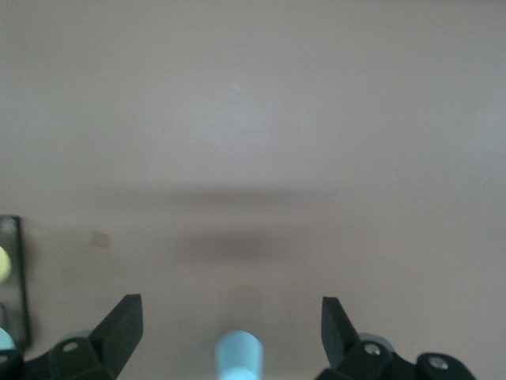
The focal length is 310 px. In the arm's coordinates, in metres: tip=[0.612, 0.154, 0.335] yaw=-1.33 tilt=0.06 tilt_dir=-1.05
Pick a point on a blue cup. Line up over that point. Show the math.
Blue cup: at (238, 355)
Where the gripper would land: (235, 207)
Gap right in the image ≈ 0.000 m
Gap up in the image ≈ -0.220 m
Image right, in the arm's axes = (cos(yaw), sin(yaw)) = (cos(-1.33), sin(-1.33)) = (0.238, -0.971)
Image up, in the arm's axes = (-sin(yaw), cos(yaw)) = (0.971, 0.238)
Move = gap right × image right + gap up × image up = 0.000 × (0.238, -0.971) + (-0.220) × (0.971, 0.238) = (-0.214, -0.052) m
Goal = tip + move = (0.612, 0.154) + (-0.214, -0.052) = (0.398, 0.102) m
Length of the move = √((-0.214)² + (-0.052)²) = 0.220 m
Lined up before the move (within 0.02 m)? 0.220 ≥ 0.02, so no
